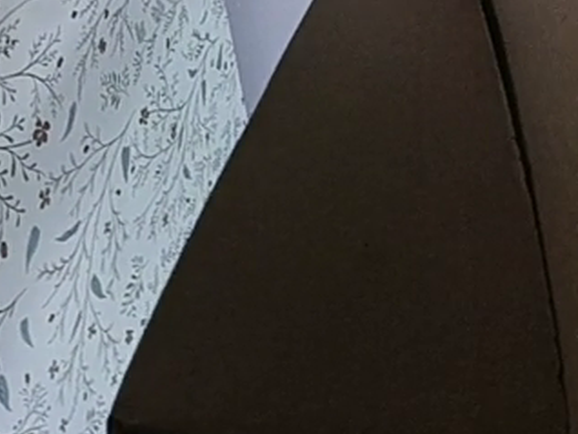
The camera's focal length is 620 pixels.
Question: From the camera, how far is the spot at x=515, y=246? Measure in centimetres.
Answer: It's 7.6cm away.

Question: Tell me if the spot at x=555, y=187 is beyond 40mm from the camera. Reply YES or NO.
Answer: YES

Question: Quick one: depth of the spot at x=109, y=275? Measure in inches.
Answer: It's about 20.5in away.

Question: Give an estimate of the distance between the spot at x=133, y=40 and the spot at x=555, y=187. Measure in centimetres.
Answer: About 47.6cm apart.

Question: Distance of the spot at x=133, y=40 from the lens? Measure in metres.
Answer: It's 0.500m away.

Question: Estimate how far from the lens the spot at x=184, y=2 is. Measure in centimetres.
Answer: Somewhere near 59.2cm.

